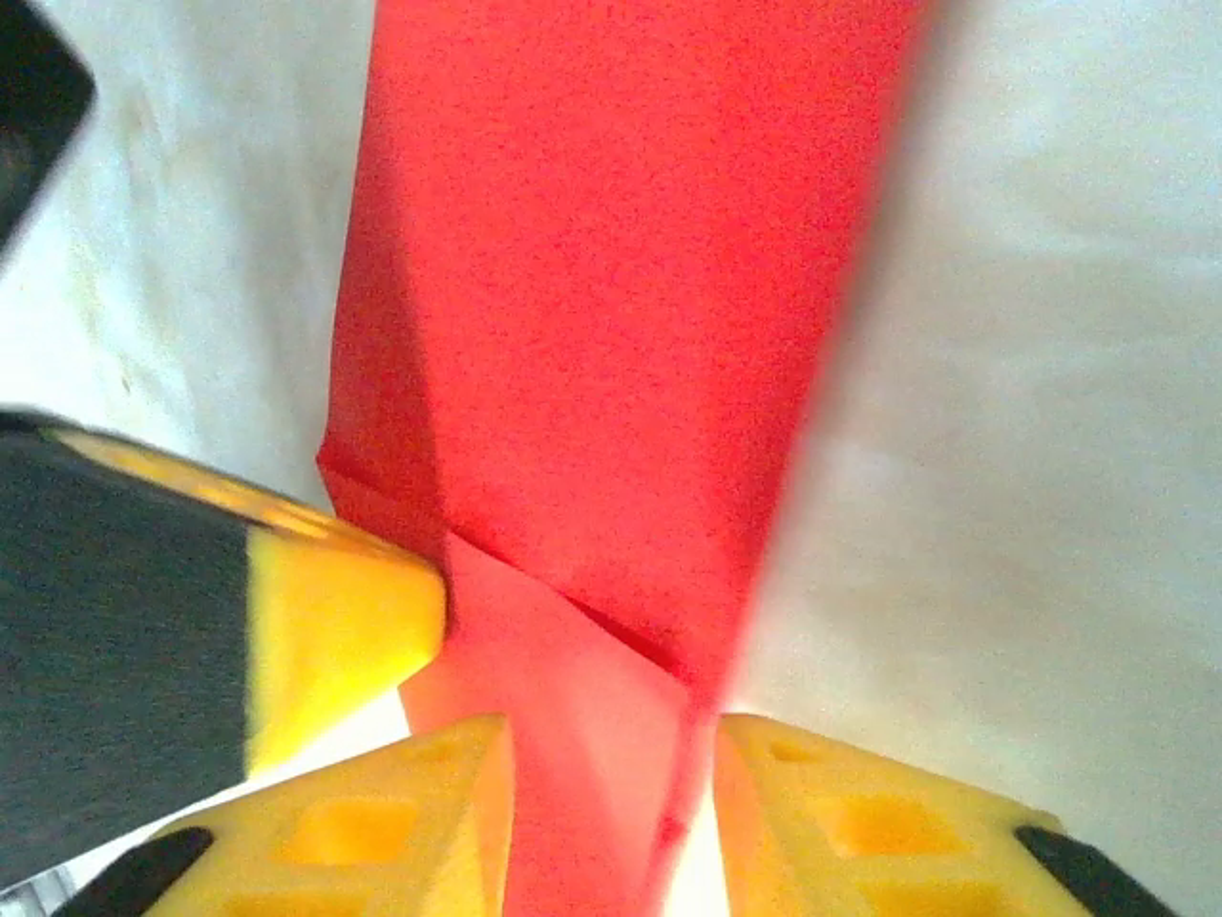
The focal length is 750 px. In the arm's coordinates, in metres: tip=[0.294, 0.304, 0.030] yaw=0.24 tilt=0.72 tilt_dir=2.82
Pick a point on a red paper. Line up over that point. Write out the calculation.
Red paper: at (608, 209)
Going straight down, the gripper lands at: (693, 701)
Error right in the picture ~ -0.013 m
Error up in the picture ~ 0.070 m
Picture right, in the arm's axes = (cos(yaw), sin(yaw)) = (cos(0.24), sin(0.24)) = (0.971, 0.238)
Picture up, in the arm's axes = (-sin(yaw), cos(yaw)) = (-0.238, 0.971)
Move = error right * picture right + error up * picture up = -0.013 * (0.971, 0.238) + 0.070 * (-0.238, 0.971) = (-0.029, 0.065) m
Goal = tip + move = (0.294, 0.304) + (-0.029, 0.065) = (0.265, 0.369) m
Length of the move = sqrt((-0.029)**2 + 0.065**2) = 0.071 m
Already lined up (within 0.02 m)? 0.071 >= 0.02, so no
